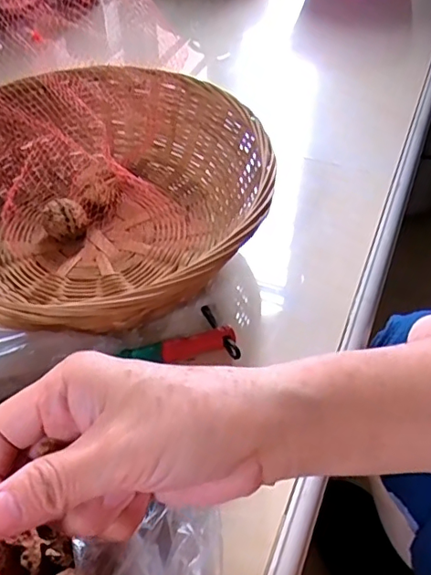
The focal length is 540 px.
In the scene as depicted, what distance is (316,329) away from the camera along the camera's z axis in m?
0.374

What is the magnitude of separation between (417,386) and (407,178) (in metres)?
0.318

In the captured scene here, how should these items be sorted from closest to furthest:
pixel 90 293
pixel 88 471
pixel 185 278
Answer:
pixel 88 471, pixel 185 278, pixel 90 293

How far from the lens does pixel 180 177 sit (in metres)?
0.464

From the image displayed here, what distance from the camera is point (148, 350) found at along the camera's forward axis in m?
0.336

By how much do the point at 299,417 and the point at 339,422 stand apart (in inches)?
0.79

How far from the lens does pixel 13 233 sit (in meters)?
0.423

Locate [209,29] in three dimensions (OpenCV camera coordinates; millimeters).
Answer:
(-11, -440, 916)

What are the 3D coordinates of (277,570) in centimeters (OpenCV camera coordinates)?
(3.0, 14.2, 27.2)

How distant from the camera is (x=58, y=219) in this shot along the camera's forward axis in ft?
1.322

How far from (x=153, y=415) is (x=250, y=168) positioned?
0.250 m

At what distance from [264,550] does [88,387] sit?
0.470 feet

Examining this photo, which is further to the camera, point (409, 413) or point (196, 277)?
point (196, 277)

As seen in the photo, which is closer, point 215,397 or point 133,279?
point 215,397

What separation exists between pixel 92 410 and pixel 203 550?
0.314 feet

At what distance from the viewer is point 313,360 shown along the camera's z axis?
23.1cm

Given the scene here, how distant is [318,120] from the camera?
1091 millimetres

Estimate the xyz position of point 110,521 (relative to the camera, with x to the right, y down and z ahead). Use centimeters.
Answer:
(-4.2, 9.3, 21.2)

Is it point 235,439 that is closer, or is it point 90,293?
point 235,439

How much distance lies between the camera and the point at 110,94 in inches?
18.26

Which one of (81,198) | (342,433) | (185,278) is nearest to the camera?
(342,433)

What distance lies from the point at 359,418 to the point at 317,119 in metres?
0.959

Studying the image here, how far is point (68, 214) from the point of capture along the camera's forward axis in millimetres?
405
